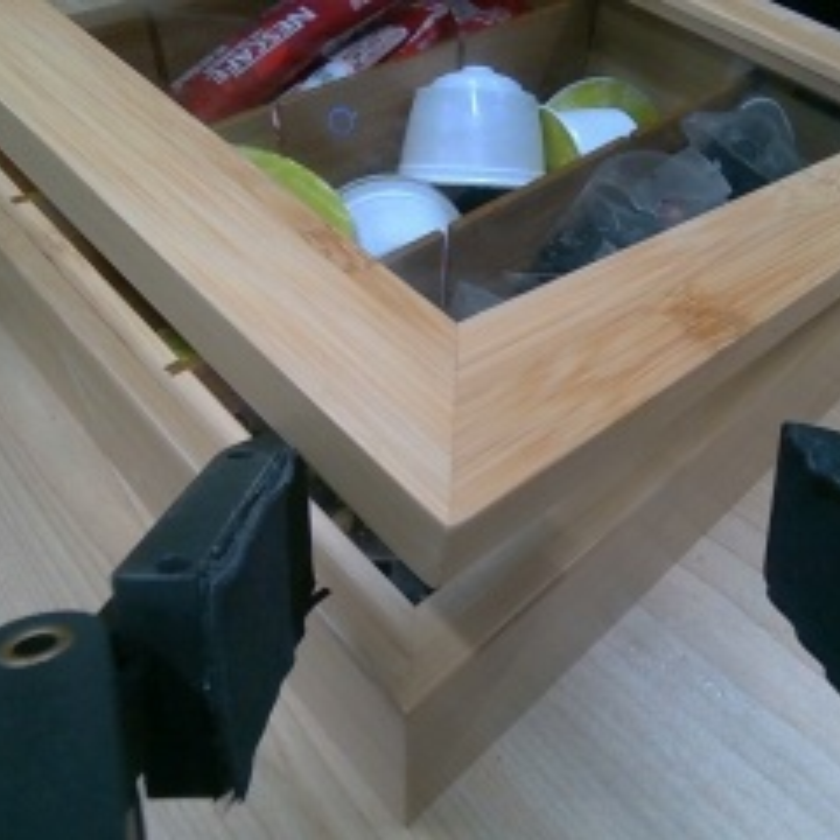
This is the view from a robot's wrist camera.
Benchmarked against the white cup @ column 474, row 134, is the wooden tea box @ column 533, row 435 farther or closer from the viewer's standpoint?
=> closer
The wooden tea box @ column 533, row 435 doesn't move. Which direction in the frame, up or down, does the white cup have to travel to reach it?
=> down
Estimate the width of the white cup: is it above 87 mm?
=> No.
